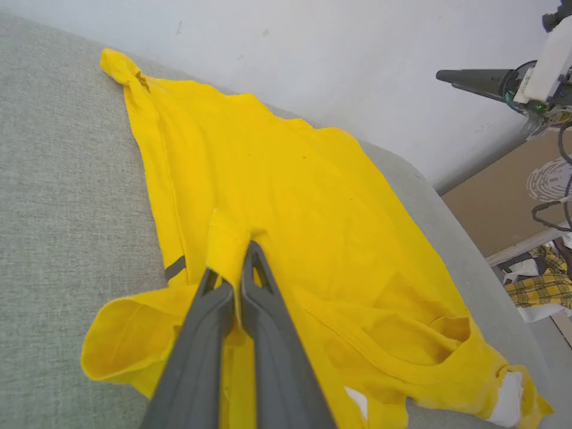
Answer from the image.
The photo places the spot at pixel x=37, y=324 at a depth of 11 cm.
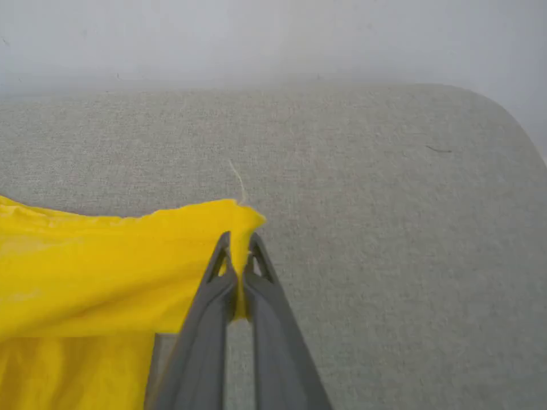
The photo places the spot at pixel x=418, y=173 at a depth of 23 cm.
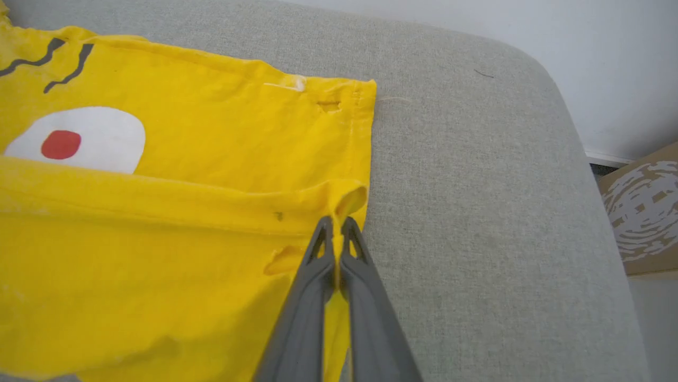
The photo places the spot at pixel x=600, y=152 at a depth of 60 cm.
